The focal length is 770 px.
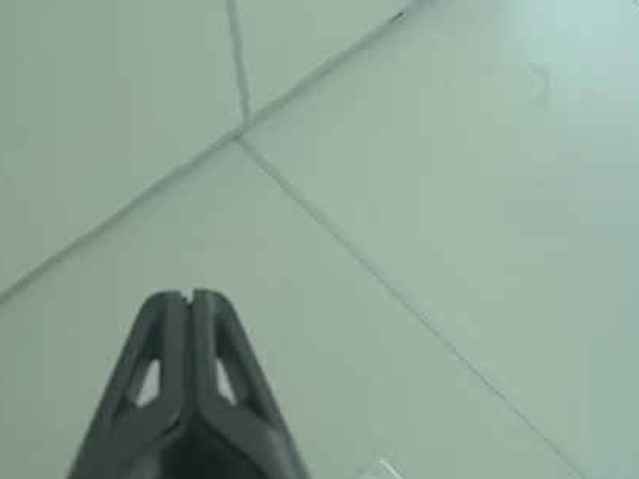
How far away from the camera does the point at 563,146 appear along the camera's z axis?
43.01 inches

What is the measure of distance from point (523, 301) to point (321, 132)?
0.343 meters

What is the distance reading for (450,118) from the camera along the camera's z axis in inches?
43.62

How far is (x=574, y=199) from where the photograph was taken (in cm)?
106.0

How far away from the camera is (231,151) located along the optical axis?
1073 millimetres

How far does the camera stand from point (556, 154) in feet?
3.570

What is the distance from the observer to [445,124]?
110.3cm

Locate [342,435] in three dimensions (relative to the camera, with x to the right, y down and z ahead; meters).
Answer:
(0.023, 0.228, 0.919)

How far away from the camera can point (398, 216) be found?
104.0 cm

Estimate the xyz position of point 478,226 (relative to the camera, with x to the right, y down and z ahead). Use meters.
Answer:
(0.199, -0.017, 1.038)

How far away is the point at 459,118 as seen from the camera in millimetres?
1108

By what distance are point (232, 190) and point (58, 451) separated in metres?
0.407

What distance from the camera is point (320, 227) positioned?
3.379ft

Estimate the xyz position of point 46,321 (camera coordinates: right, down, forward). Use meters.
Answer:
(-0.354, 0.110, 0.960)
